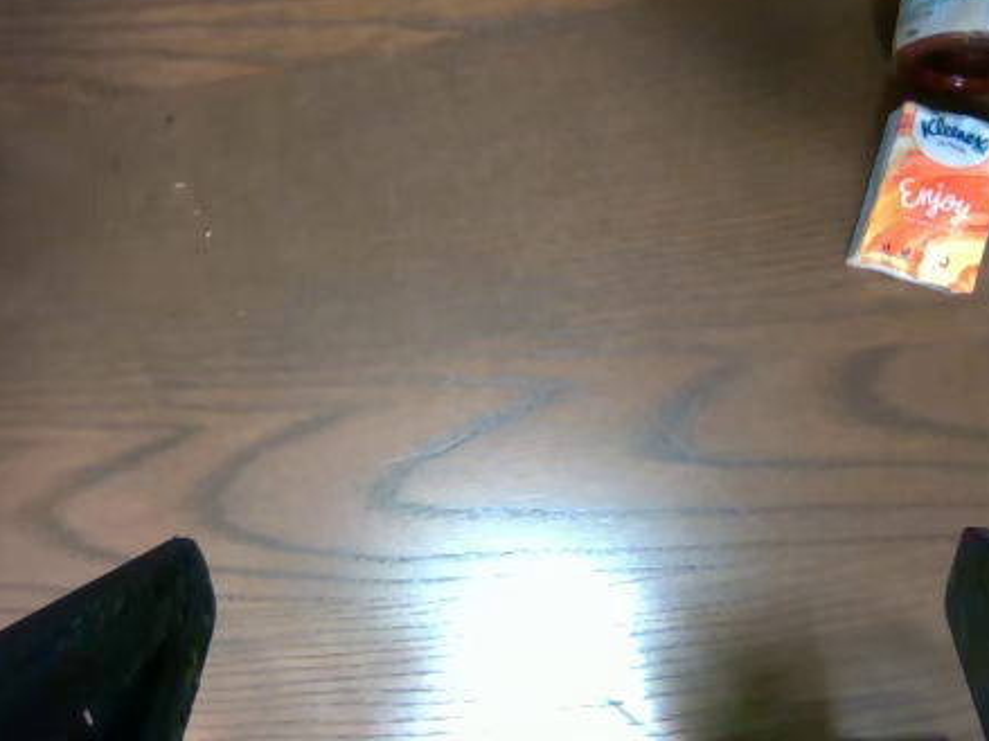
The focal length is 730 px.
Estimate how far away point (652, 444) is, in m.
0.356
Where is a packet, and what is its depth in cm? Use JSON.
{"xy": [945, 156], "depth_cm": 31.0}
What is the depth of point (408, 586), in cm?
36.9
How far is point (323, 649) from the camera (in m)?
0.374
